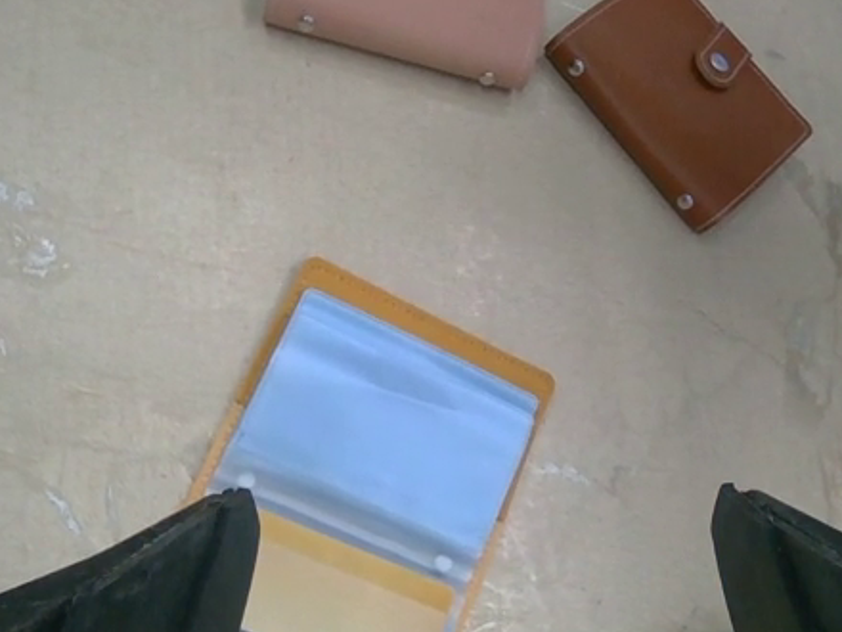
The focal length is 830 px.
Prompt: open gripper how much for the brown wallet at column 647, row 58, in cm? Format: JSON
Response: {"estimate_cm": 10.2}

Prompt: Tell me how far into the scene the brown wallet at column 647, row 58 sits, measured from the camera. Report lengths in cm. Format: JSON
Response: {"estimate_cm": 35.4}

